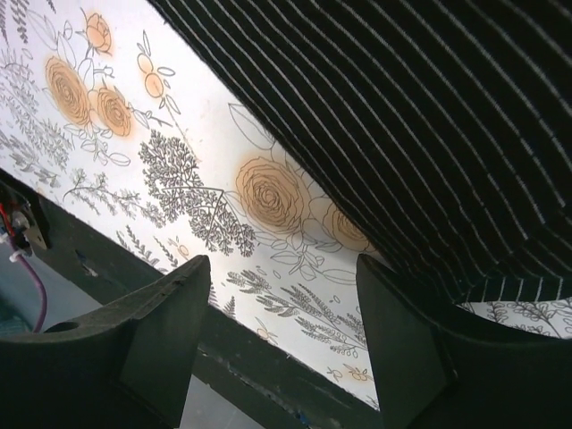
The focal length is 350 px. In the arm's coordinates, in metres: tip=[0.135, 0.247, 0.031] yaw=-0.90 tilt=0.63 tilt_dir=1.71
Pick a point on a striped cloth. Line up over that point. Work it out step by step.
Striped cloth: at (425, 112)
Where the gripper would land: (306, 240)
Error right in the picture: about 0.042 m
Error up in the picture: about 0.067 m
Picture right, in the arm's axes = (cos(yaw), sin(yaw)) = (cos(-0.90), sin(-0.90)) = (0.622, -0.783)
Picture up, in the arm's axes = (-sin(yaw), cos(yaw)) = (0.783, 0.622)
Move = error right * picture right + error up * picture up = 0.042 * (0.622, -0.783) + 0.067 * (0.783, 0.622) = (0.079, 0.009) m
Target = tip + move = (0.135, 0.247) + (0.079, 0.009) = (0.214, 0.256) m
Distance to move = sqrt(0.079^2 + 0.009^2) = 0.080 m
Lined up before the move (within 0.02 m)? 0.080 >= 0.02, so no
